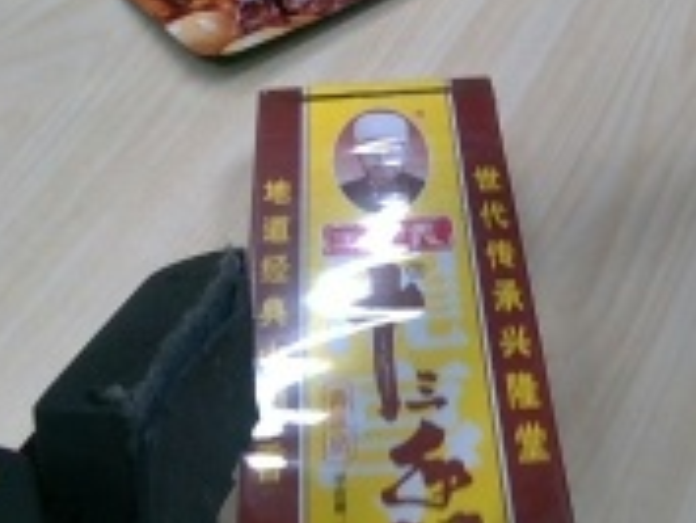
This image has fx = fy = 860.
Find the depth of the point at (x=505, y=190). Answer in a sentence.
The camera is 19.0 cm from the point at (x=505, y=190).

From the camera, how far is the point at (x=21, y=359)? Answer in a sentence.
The camera is 20.1 cm from the point at (x=21, y=359).

what is distance of the point at (x=45, y=410) to the camera
Tell me briefly.
7.1 cm from the camera.

Which object has the greater depth, the point at (x=473, y=399) or the point at (x=363, y=68)? Answer in a sentence.
The point at (x=363, y=68) is farther.

is the point at (x=300, y=289) further away than 10 cm from cam
Yes

Depth of the point at (x=340, y=202) from the viewer? Answer in a sentence.
I'd estimate 19.2 cm.

Checking: how far is the point at (x=473, y=399) from the point at (x=300, y=289)? Answer in a sentence.
They're about 4.3 cm apart.

